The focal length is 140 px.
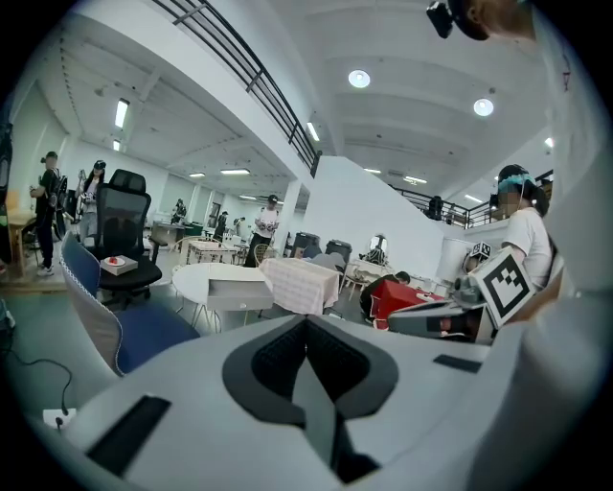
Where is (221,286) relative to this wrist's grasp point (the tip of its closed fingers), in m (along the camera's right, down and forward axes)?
(-0.340, 0.108, 0.405)

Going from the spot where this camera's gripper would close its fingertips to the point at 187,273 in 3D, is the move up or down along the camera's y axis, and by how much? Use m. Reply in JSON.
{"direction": "down", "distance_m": 0.083}

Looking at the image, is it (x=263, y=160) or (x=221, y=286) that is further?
(x=263, y=160)

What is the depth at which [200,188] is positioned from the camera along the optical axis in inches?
191.28

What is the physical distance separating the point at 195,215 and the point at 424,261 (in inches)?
314.10

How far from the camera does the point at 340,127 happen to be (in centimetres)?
483.7

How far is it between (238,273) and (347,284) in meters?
3.28

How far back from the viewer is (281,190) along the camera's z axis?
537.4 centimetres

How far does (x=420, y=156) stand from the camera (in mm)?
4722

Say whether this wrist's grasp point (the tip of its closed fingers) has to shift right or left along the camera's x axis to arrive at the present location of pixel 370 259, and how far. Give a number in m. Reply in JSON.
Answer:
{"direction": "right", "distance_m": 1.566}

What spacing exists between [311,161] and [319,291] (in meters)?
4.32

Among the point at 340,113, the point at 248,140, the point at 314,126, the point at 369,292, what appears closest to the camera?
the point at 369,292

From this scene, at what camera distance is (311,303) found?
113.8 cm

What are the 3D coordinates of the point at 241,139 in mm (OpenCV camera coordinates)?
(-1262, -2098, 2348)

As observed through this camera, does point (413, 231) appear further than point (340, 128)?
No

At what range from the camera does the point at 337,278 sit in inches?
64.04

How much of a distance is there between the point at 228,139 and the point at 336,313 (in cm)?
388.1

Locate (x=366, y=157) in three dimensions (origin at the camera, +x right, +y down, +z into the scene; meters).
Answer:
(3.004, -4.351, 6.219)

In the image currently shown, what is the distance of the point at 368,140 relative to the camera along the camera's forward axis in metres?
5.08

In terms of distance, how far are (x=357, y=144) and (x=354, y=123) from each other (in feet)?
4.05

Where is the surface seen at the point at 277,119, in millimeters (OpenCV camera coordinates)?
(-572, -2544, 2342)

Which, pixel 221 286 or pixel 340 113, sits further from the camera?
pixel 340 113

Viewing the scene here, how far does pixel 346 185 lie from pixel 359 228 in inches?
52.10

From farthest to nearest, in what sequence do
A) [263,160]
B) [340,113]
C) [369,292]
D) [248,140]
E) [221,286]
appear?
[340,113]
[263,160]
[248,140]
[369,292]
[221,286]

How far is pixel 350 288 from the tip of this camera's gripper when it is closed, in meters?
3.71

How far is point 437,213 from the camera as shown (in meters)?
4.30

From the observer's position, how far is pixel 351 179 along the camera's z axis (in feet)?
12.75
